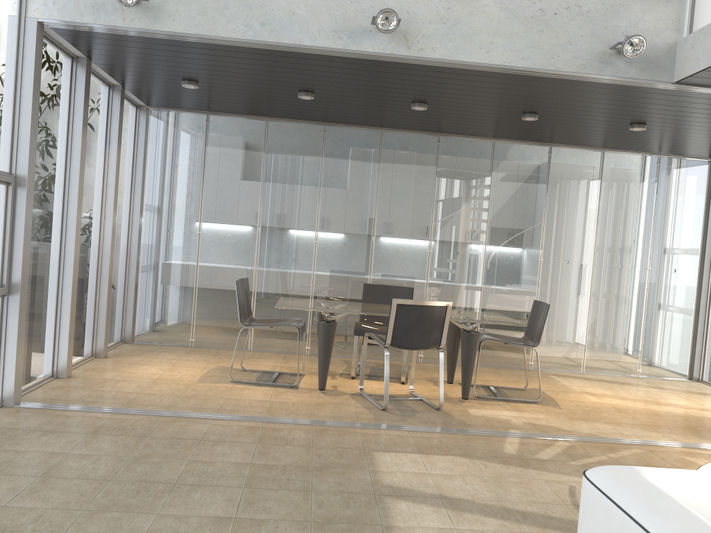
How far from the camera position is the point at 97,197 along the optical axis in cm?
595

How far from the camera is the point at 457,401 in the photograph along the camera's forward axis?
5.52m

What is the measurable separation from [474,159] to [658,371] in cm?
341

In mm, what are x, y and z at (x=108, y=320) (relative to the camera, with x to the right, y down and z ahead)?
(-2486, 542, 6201)

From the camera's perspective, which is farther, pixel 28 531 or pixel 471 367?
pixel 471 367

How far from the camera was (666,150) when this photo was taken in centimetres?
710

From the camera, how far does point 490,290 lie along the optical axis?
7.32 metres

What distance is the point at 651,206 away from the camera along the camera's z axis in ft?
24.1

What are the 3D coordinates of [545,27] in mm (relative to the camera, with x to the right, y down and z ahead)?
(1370, -1725, 4441)

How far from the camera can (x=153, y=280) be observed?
278 inches

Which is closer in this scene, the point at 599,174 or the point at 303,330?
the point at 303,330

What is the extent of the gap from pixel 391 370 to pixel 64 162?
3.79m

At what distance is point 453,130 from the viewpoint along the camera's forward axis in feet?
22.7

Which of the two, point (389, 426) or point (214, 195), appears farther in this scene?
point (214, 195)

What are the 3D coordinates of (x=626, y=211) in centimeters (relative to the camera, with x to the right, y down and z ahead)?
(324, -66, 737)

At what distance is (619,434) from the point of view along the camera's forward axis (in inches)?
192

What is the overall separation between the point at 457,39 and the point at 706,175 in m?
4.67

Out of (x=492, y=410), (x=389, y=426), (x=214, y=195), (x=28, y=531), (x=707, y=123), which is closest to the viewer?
(x=28, y=531)

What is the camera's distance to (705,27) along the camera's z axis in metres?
4.18

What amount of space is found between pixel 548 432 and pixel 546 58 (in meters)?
2.80

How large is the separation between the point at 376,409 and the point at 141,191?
3840 mm

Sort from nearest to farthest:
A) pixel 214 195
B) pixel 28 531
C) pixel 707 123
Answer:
pixel 28 531, pixel 707 123, pixel 214 195

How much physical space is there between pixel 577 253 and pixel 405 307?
3.31m
